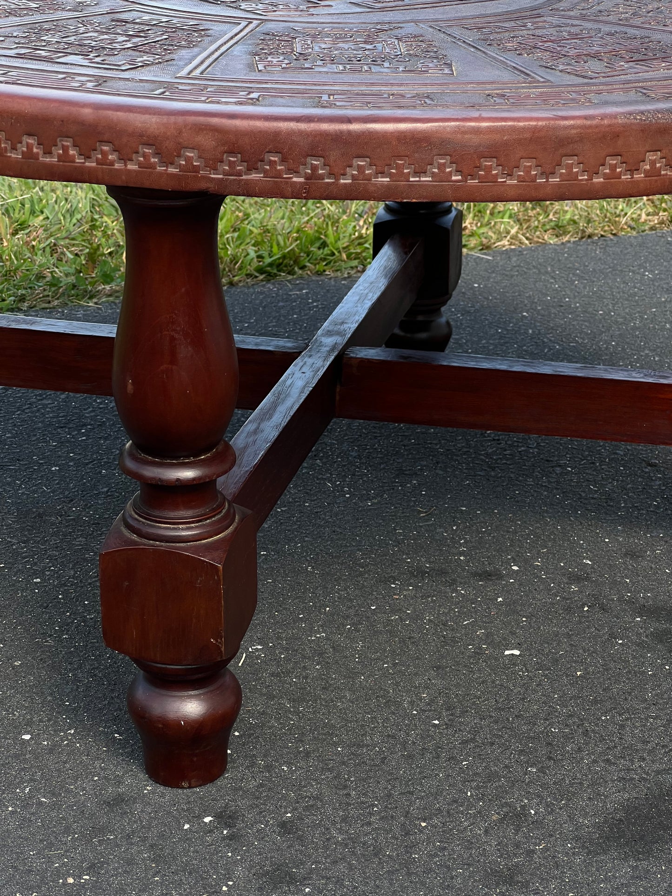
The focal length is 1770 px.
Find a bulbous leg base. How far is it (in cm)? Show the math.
Position in the image: (184, 721)
Opposite edges: (181, 669), (188, 786)
Apparent span = sqrt((188 - 181)**2 + (786 - 669)**2) = 117 px
Real span ~ 7.4 cm
Distance = focal length * real span / apparent span = 1770 * 7.4 / 117 = 111.9 cm
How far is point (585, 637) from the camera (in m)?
1.31
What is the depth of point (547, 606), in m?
1.35
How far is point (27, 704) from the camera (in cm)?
122.6
